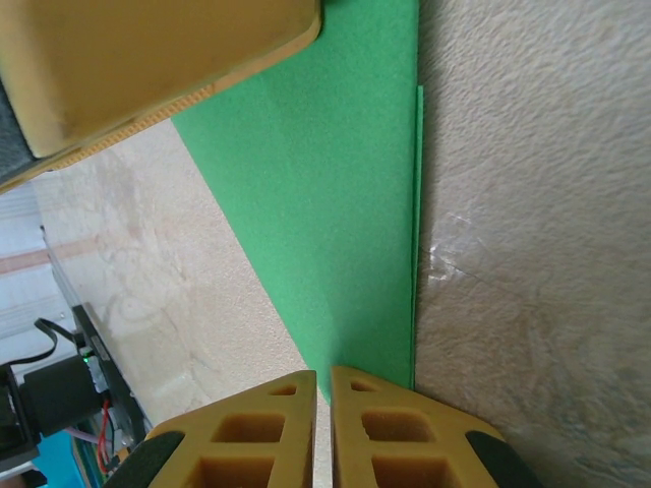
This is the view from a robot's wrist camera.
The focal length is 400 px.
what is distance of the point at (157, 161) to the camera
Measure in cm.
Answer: Roughly 15.0 centimetres from the viewpoint.
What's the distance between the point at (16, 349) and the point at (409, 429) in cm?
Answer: ~78.3 centimetres
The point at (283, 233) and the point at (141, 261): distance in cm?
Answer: I'd say 13.9 centimetres.
